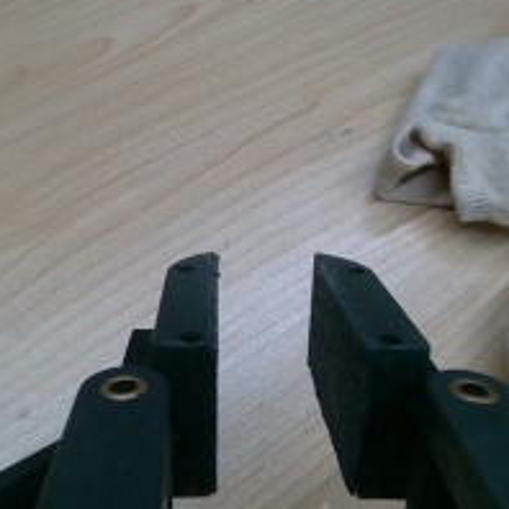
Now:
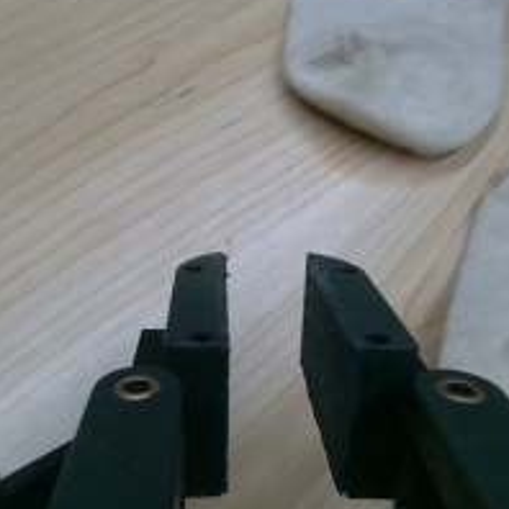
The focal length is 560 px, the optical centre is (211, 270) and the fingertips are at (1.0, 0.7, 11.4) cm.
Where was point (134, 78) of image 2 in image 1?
[301, 117]
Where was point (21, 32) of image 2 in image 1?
[202, 73]
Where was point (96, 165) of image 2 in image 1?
[275, 187]
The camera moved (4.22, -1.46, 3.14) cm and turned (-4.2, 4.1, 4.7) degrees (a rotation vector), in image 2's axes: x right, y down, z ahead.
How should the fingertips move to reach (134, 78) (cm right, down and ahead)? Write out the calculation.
Same point in image 1: (301, 117)
Lens distortion: small
With the camera's turn undone = (301, 117) rotated by (4.2, -4.1, -4.7) degrees = (247, 68)
Shift in x = 247 - 134 = 113 px
Pixels from centre = 247 - 211 = 36 px
Depth = (focal length · move right - pixels from centre · move ahead) / shift = (560 · 4.22 - 36 · 3.14) / 113 = (2363.2 - 113.04) / 113 = 2250.16 / 113 = 19.9 cm
Right of the camera = (x - centre x) · depth / focal length = (134 - 211) · 19.9 / 560 = -2.7 cm
Down from the camera = (y - centre y) · depth / focal length = (78 - 270) · 19.9 / 560 = -6.8 cm
From the fingertips = (right, down, depth) - fingertips = (-2.7, -6.8, 19.9) - (1.0, 0.7, 11.4) = (-3.7, -7.5, 8.5) cm
Would the fingertips close on that exact spot? no
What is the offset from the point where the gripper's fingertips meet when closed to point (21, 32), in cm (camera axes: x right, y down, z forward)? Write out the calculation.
Same point in image 1: (202, 73)
Lens distortion: small
With the camera's turn undone = (202, 73) rotated by (4.2, -4.1, -4.7) degrees = (143, 28)
Shift in x = 143 - 21 = 122 px
Pixels from centre = 143 - 211 = -68 px
Depth = (focal length · move right - pixels from centre · move ahead) / shift = (560 · 4.22 - (-68) · 3.14) / 122 = (2363.2 - (-213.52)) / 122 = 2576.72 / 122 = 21.1 cm
Right of the camera = (x - centre x) · depth / focal length = (21 - 211) · 21.1 / 560 = -7.2 cm
Down from the camera = (y - centre y) · depth / focal length = (32 - 270) · 21.1 / 560 = -9.0 cm
From the fingertips = (right, down, depth) - fingertips = (-7.2, -9.0, 21.1) - (1.0, 0.7, 11.4) = (-8.2, -9.7, 9.7) cm
Would the fingertips close on that exact spot? no
